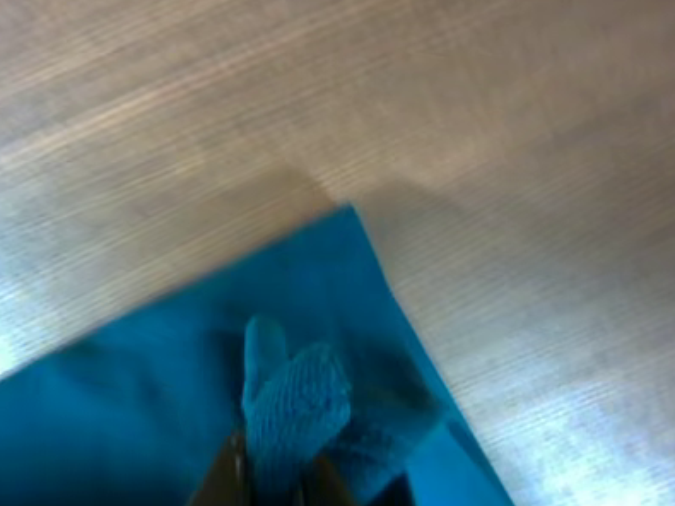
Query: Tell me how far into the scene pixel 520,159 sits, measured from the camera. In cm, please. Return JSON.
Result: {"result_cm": 22.1}
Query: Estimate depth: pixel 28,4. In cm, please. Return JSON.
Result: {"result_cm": 19.0}
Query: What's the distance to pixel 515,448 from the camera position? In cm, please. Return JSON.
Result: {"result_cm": 23.4}
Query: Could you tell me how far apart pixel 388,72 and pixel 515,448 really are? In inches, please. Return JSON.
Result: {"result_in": 6.2}
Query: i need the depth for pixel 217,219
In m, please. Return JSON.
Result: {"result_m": 0.207}
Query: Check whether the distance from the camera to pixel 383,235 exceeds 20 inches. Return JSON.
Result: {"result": false}
